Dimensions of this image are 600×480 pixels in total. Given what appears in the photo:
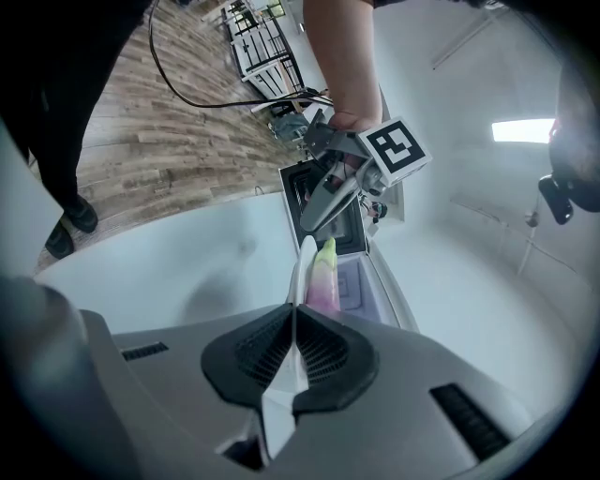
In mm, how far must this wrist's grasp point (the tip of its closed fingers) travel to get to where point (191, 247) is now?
141

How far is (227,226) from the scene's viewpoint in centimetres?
22.6

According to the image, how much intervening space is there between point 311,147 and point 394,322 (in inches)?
13.18

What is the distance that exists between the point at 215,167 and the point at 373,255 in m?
2.600

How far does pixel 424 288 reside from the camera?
1.181 meters

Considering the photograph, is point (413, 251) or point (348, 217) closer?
point (348, 217)

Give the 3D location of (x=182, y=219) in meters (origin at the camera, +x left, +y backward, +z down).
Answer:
(0.143, -0.148, -0.020)

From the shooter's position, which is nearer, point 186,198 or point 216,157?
point 186,198

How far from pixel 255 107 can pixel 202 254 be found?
304.8cm

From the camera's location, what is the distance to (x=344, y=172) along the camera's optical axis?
0.167 metres

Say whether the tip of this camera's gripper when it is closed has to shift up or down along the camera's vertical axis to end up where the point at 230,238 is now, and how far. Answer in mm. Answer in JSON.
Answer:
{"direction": "up", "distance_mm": 49}

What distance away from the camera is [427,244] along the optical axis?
1771 mm

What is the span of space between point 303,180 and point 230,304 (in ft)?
1.442

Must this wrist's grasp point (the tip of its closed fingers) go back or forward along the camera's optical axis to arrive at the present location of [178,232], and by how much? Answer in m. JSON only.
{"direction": "forward", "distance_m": 0.034}

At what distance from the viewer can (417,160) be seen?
117 millimetres

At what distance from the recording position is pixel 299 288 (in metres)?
0.125

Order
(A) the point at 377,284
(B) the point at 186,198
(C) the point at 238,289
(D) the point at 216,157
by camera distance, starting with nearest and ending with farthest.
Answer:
(C) the point at 238,289 → (A) the point at 377,284 → (B) the point at 186,198 → (D) the point at 216,157

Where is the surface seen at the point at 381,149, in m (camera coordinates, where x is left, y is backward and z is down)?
(-0.092, -0.128, -0.095)

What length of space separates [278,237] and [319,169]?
0.815 feet

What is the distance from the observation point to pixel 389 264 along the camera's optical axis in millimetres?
1757

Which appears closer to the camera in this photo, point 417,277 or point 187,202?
point 187,202

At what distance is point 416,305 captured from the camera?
3.485ft

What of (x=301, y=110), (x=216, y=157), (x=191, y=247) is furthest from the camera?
(x=301, y=110)

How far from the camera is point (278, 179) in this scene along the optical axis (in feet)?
9.454

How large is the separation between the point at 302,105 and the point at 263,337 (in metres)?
4.357

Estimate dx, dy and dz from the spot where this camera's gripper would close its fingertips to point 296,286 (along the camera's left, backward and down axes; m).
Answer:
(-0.006, -0.018, -0.007)

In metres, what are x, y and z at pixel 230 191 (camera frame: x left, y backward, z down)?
(0.699, -1.361, -0.462)
